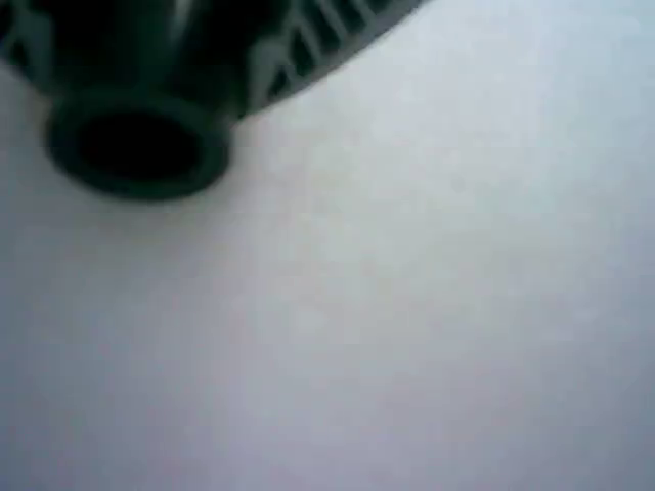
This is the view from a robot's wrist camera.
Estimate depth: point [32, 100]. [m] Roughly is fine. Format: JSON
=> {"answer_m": 0.12}
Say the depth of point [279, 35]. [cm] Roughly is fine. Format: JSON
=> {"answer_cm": 8}
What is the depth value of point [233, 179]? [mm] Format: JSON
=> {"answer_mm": 129}
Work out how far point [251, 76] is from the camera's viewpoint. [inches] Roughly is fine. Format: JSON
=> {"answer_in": 3}
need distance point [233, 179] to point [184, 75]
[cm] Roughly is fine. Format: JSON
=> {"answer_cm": 6}
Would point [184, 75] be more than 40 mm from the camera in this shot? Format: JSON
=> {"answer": true}
